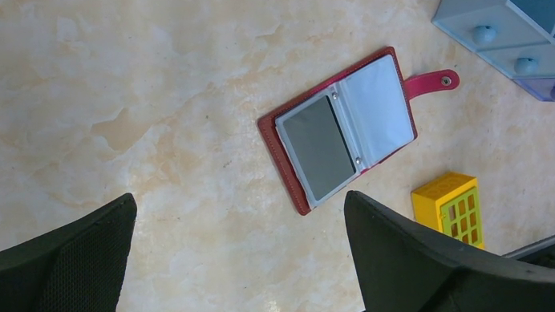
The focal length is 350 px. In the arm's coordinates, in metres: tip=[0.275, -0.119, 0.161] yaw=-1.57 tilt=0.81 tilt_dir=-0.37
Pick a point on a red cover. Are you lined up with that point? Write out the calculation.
Red cover: pixel (427, 83)
Where the gripper would land, going straight down: (178, 157)
Gap right in the image: about 0.250 m
Gap up in the image: about 0.067 m
Image right, in the arm's axes = (cos(yaw), sin(yaw)) = (cos(-1.57), sin(-1.57)) = (0.001, -1.000)
Image up, in the arm's axes = (-sin(yaw), cos(yaw)) = (1.000, 0.001)
Move = gap right * image right + gap up * image up = 0.250 * (0.001, -1.000) + 0.067 * (1.000, 0.001) = (0.067, -0.250) m
Goal = tip + move = (0.275, -0.119) + (0.067, -0.250) = (0.342, -0.369) m
Distance to move = sqrt(0.067^2 + (-0.250)^2) = 0.259 m
Lined up (within 0.02 m)? 0.259 >= 0.02, so no
